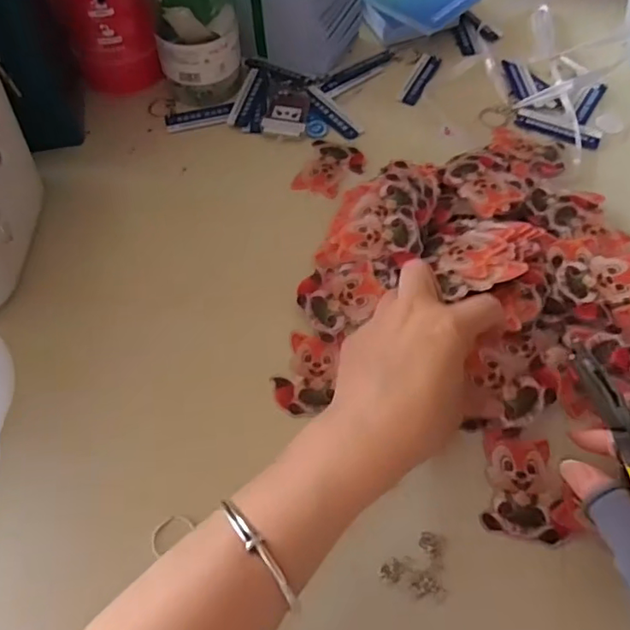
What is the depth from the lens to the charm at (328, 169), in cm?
45.9
